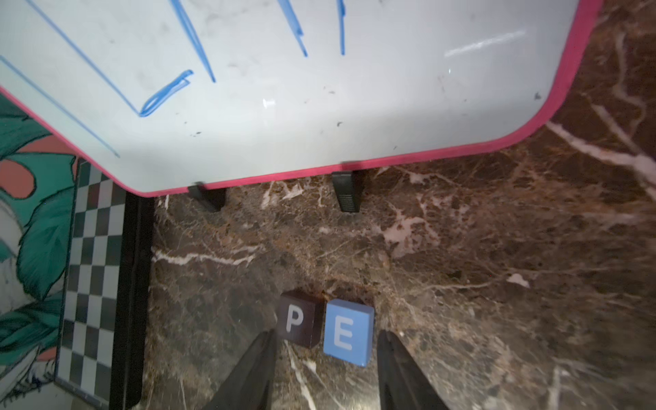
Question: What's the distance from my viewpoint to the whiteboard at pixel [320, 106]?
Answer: 0.124 metres

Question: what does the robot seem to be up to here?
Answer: picking up or arranging lettered blocks

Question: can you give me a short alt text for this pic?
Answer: gripper near two letter blocks by a whiteboard

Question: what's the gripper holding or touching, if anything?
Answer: nothing clearly gripped, but its fingers are around two lettered cubes

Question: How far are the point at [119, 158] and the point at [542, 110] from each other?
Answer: 0.299 metres

